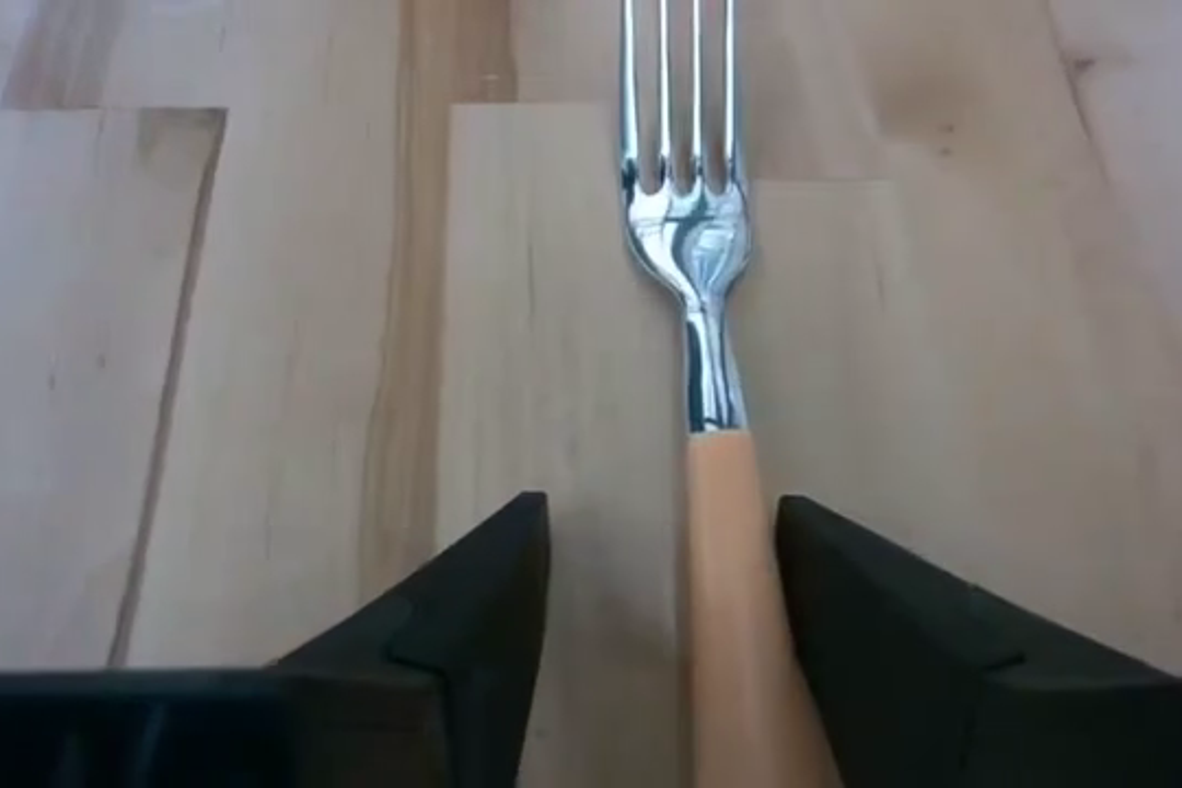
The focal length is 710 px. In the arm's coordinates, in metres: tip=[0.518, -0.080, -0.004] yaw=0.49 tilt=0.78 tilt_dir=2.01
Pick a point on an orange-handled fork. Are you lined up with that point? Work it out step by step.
Orange-handled fork: at (736, 592)
Where the gripper would land if lowered vertically: (663, 527)
Offset right in the image: about 0.010 m
Offset up in the image: about -0.010 m
Image right, in the arm's axes = (cos(yaw), sin(yaw)) = (cos(0.49), sin(0.49)) = (0.882, 0.471)
Image up, in the arm's axes = (-sin(yaw), cos(yaw)) = (-0.471, 0.882)
Move = offset right * image right + offset up * image up = 0.010 * (0.882, 0.471) + (-0.010) * (-0.471, 0.882) = (0.014, -0.004) m
Goal = tip + move = (0.518, -0.080) + (0.014, -0.004) = (0.532, -0.084) m
Distance to move = sqrt(0.014^2 + (-0.004)^2) = 0.015 m
Lined up (within 0.02 m)? 0.015 < 0.02, so yes
